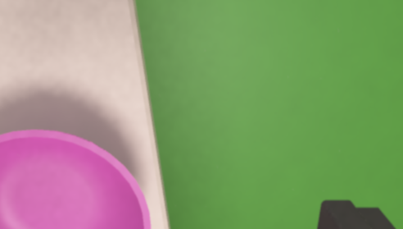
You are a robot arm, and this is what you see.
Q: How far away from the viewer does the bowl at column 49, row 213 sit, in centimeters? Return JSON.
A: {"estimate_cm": 20.4}
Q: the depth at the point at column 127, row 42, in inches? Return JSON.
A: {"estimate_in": 7.2}
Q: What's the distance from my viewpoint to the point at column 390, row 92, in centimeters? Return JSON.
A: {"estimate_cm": 92.5}
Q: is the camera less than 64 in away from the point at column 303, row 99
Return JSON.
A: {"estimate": true}
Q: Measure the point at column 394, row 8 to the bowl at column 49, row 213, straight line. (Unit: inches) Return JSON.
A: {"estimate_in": 32.4}
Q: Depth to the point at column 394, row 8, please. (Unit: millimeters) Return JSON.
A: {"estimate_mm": 862}
